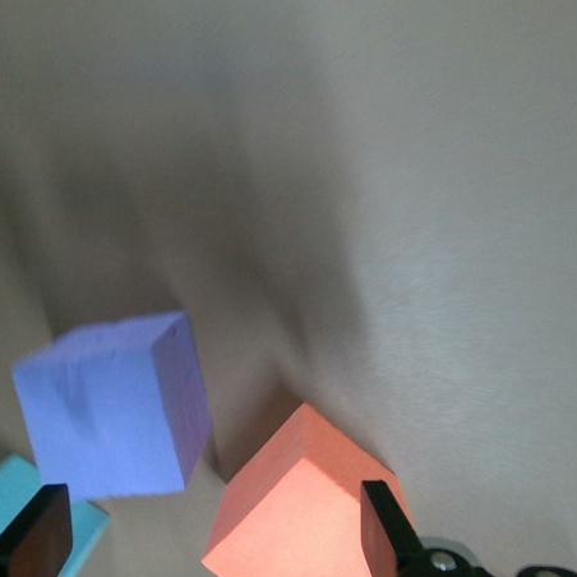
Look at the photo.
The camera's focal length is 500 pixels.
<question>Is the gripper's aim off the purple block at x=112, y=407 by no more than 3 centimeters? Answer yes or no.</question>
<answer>No.</answer>
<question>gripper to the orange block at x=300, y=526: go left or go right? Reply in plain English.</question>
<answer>With the gripper as reference, the orange block at x=300, y=526 sits to the right.</answer>
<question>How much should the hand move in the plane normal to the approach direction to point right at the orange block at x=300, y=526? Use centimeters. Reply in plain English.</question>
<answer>The in-plane displacement from the gripper axis to the orange block at x=300, y=526 amounts to 3.0 centimeters right and 2.5 centimeters down.</answer>
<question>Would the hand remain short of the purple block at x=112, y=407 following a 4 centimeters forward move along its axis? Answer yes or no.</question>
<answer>No.</answer>
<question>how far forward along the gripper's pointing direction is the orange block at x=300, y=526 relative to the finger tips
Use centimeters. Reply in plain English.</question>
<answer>The orange block at x=300, y=526 lies ahead of the gripper tips, along the gripper axis, by 1.8 centimeters.</answer>
